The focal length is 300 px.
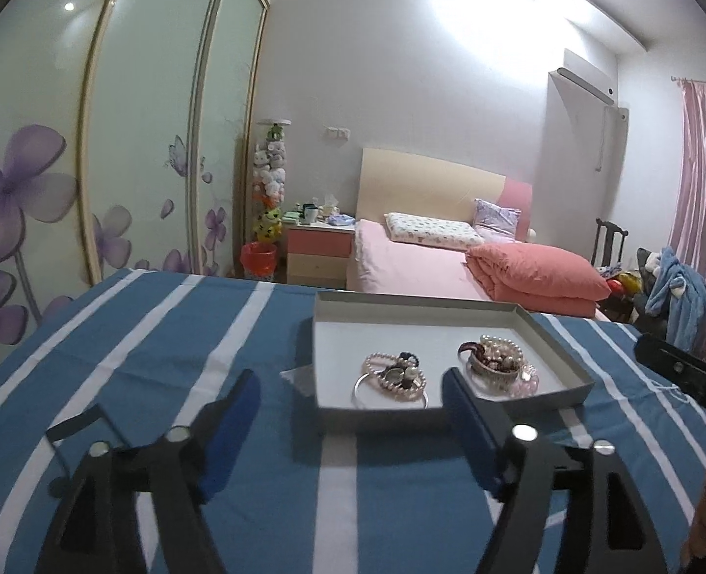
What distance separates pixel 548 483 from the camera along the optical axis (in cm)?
4.8

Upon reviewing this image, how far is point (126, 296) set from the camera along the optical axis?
1.244ft

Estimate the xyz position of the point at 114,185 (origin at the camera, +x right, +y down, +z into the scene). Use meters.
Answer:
(-0.820, -0.358, 0.753)

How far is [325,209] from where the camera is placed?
212.8 cm

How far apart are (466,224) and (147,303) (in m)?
2.206

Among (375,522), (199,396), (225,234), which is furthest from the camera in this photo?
(225,234)

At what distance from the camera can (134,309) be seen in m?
0.350

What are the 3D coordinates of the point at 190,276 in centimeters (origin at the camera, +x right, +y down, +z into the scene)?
(-28.3, -2.1, 47.1)

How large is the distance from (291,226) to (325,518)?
6.435ft

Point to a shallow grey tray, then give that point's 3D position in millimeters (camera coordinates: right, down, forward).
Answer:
(332,411), at (-16, 95, 216)

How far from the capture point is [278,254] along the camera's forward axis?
2.164 meters

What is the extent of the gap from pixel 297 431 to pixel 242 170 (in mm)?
2199

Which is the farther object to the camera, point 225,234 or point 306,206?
point 306,206

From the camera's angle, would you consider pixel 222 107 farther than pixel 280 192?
No

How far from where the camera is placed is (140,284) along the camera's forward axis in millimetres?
423

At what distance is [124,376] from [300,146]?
7.147ft

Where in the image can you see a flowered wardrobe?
[58,198]

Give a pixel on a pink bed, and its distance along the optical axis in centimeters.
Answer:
(425, 271), 149.4 centimeters

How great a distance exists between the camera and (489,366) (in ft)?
1.052

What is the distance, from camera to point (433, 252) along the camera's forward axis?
70.54 inches

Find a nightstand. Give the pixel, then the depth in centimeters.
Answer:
(318,255), 206.3 centimeters
